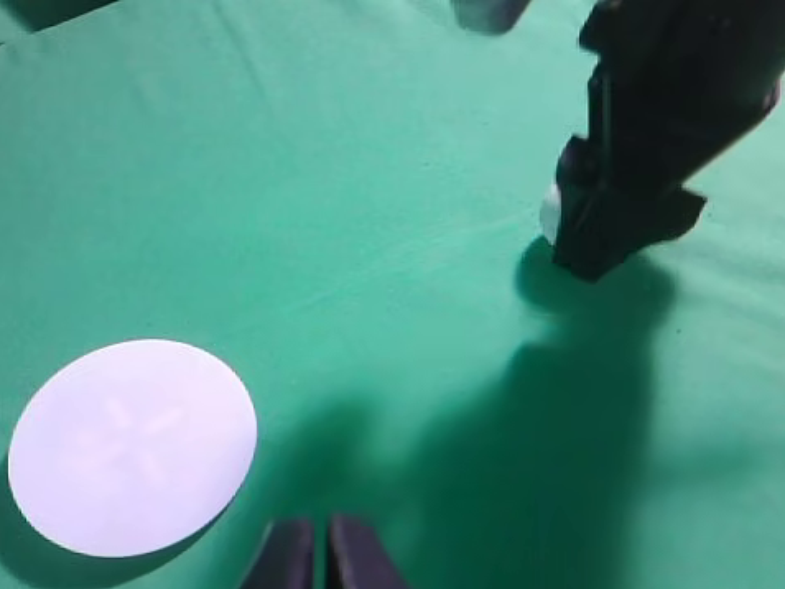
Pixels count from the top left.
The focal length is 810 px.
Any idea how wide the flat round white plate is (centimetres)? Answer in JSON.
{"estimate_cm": 11.8}
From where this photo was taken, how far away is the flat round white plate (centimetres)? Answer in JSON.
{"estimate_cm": 38.5}
